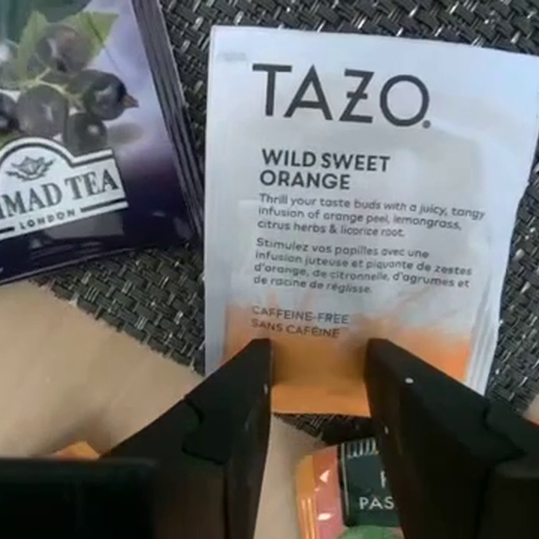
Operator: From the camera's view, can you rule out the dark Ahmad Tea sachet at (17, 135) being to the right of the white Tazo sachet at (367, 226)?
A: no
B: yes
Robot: B
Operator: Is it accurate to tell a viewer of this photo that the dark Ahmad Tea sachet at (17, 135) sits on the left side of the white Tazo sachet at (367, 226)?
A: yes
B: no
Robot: A
